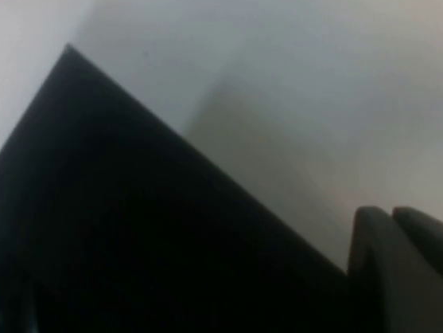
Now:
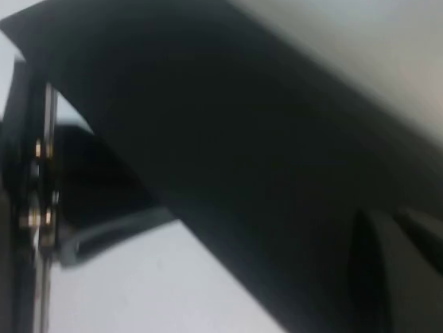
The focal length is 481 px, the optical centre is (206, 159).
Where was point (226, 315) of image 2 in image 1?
out of view
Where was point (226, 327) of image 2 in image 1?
out of view
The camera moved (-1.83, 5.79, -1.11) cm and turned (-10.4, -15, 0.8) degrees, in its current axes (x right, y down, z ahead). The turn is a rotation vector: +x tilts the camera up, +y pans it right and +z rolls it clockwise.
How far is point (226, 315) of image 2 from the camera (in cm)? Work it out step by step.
Match in image 1: out of view, so can't triangulate
Estimated depth ≈ 25.2 cm
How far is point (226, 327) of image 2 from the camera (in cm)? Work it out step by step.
Match in image 1: out of view, so can't triangulate
Estimated depth ≈ 25.3 cm
